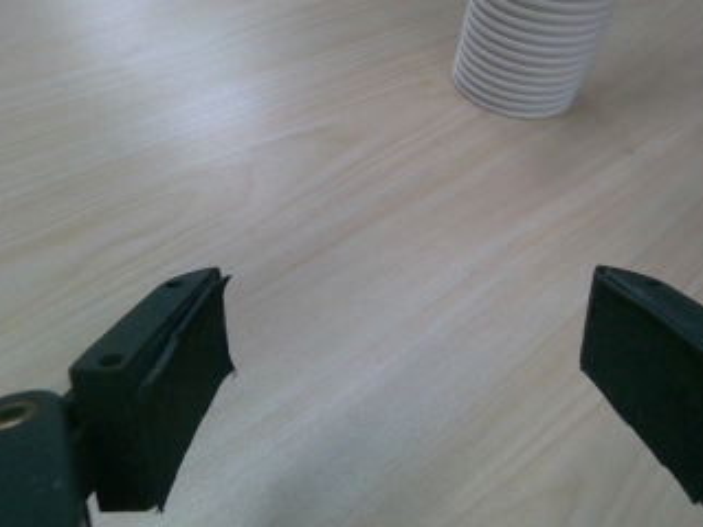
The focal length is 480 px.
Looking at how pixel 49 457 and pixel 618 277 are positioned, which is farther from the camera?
pixel 618 277

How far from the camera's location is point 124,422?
66mm

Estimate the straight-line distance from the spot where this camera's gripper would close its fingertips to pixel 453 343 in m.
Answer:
0.07

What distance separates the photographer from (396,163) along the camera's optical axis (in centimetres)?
23.6

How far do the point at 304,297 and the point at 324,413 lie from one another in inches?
1.84

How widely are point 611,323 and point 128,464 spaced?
83 millimetres

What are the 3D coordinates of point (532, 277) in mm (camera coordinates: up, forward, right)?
(-6, 197, 75)

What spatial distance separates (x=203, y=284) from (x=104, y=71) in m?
0.24

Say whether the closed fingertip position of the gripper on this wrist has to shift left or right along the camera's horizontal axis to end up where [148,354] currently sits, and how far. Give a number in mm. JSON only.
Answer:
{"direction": "left", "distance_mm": 41}

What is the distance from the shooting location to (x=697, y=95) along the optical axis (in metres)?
0.29

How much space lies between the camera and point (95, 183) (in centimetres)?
21.6

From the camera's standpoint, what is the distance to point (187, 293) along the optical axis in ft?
0.28

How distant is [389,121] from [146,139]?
125mm

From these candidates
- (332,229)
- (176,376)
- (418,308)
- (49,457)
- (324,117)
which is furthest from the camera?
(324,117)

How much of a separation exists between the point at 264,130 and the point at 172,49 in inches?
3.91

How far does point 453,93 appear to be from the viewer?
277 millimetres

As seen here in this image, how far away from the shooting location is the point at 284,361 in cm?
16.8

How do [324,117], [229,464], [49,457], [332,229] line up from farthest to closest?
1. [324,117]
2. [332,229]
3. [229,464]
4. [49,457]

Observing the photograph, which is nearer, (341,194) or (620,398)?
(620,398)

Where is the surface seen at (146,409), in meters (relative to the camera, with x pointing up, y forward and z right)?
(-0.021, 0.067, -0.029)

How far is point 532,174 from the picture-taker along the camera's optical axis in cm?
23.7

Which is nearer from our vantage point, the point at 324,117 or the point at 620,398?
the point at 620,398

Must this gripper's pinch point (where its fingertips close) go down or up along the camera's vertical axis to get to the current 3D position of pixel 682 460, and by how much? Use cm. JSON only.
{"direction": "down", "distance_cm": 2.2}

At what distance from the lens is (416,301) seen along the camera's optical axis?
0.613 feet

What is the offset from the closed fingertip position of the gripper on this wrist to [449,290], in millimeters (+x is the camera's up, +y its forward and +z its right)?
(-3, 77, 28)

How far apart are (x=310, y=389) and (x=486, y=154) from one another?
0.502 ft

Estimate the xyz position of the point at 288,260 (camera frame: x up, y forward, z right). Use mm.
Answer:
(1, 196, -26)
